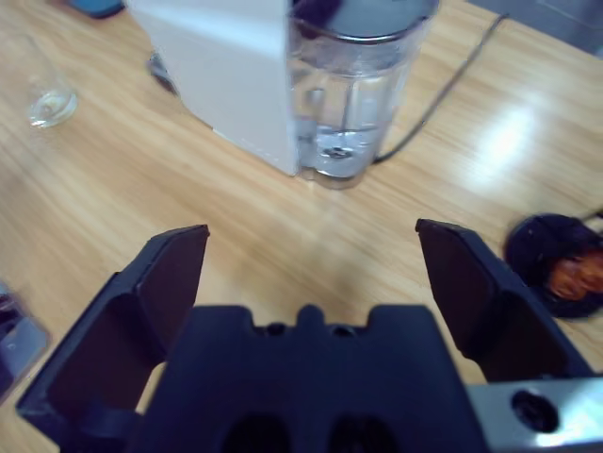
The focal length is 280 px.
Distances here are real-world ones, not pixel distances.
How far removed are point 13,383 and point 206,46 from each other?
1.110ft

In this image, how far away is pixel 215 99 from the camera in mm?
283

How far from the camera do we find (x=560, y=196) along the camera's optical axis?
304 mm

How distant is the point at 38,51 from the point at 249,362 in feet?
2.105

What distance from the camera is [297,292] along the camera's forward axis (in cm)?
27.2

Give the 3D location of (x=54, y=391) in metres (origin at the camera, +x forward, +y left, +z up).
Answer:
(0.051, 0.048, -0.028)

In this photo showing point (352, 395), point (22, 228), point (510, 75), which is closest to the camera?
point (352, 395)

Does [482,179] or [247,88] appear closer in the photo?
[247,88]

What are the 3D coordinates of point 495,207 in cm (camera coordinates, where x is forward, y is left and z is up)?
(30.1, -20.1, 3.5)

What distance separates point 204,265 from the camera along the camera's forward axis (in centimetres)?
28.3

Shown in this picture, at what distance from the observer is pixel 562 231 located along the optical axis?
0.909ft

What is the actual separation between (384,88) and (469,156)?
0.619 ft

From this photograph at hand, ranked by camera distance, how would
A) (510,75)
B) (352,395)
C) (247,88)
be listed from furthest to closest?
(510,75) > (247,88) > (352,395)

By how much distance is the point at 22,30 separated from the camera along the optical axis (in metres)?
0.443

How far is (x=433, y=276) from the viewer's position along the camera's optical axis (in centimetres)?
10.7

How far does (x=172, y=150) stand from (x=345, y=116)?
229mm

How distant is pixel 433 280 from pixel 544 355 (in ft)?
0.154

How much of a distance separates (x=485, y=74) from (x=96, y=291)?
53.6 centimetres

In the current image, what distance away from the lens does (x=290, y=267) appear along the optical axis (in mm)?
281

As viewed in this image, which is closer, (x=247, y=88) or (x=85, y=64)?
(x=247, y=88)

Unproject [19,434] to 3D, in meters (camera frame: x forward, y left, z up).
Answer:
(0.229, 0.256, -0.172)

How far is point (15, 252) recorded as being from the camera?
29.2 centimetres

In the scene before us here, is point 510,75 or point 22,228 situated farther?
point 510,75
